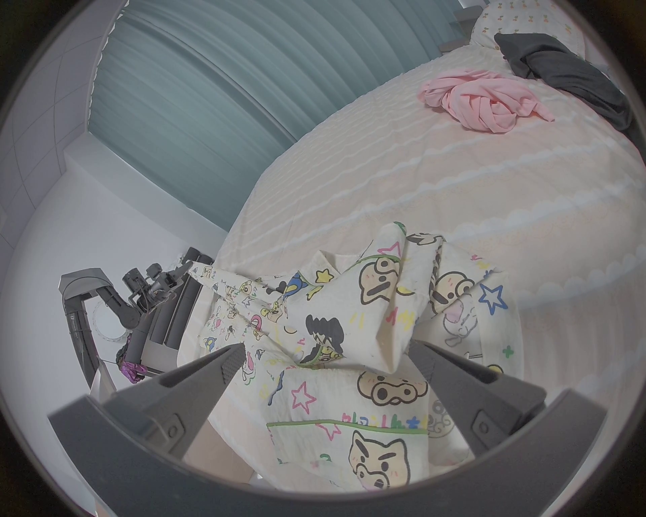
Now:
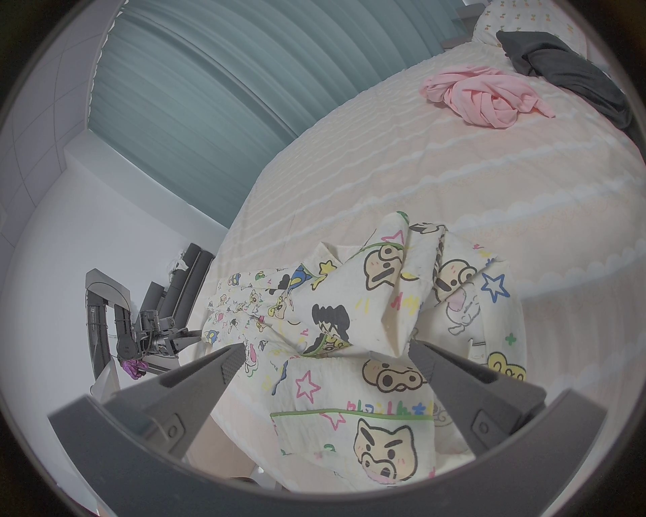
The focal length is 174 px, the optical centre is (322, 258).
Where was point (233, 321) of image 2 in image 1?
[230, 328]
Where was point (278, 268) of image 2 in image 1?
[275, 275]
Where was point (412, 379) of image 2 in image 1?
[407, 392]
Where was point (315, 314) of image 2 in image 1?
[309, 325]
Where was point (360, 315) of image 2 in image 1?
[355, 330]
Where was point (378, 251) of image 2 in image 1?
[373, 264]
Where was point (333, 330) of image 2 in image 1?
[327, 343]
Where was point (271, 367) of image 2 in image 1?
[267, 376]
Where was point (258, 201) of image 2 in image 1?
[256, 206]
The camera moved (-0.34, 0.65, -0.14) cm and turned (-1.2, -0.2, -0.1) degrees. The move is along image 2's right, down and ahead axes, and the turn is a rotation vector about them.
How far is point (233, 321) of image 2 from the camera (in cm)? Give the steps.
Match in image 1: (230, 328)
Lens distortion: too large to triangulate
Depth by eye ≈ 31.7 cm
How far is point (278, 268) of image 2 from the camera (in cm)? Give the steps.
Match in image 1: (275, 275)
Lens distortion: small
Without the rotation = (275, 275) rotated by (1.2, 0.2, 0.1) degrees = (276, 271)
Parallax in y = 271 - 268 = 3 px, too small to triangulate
Depth by eye ≈ 33.6 cm
